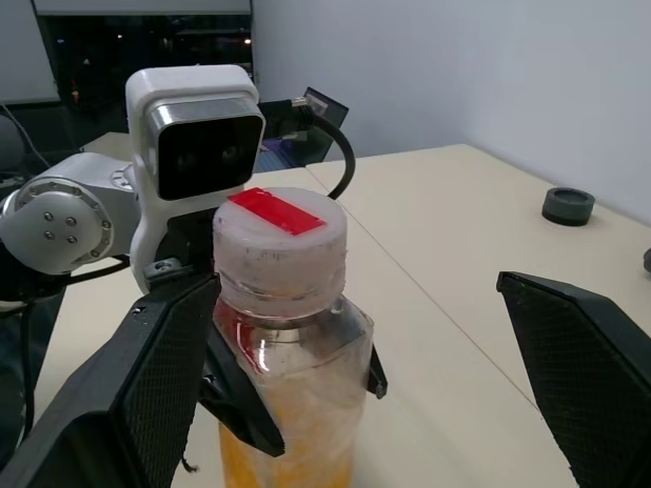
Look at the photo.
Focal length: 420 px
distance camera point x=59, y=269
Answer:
22.8 centimeters
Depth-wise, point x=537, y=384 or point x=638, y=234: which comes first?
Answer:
point x=537, y=384
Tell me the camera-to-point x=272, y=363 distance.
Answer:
12.2 centimeters
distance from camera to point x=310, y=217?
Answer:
12.9 centimeters
